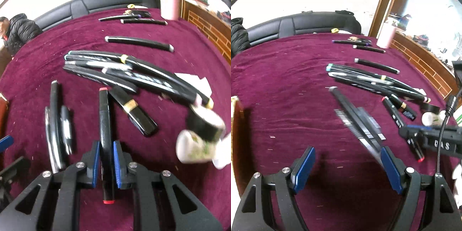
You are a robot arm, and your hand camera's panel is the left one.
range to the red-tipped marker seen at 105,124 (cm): 13
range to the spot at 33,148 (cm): 14
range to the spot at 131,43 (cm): 19
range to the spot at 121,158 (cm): 9
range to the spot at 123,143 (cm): 13
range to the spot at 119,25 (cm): 24
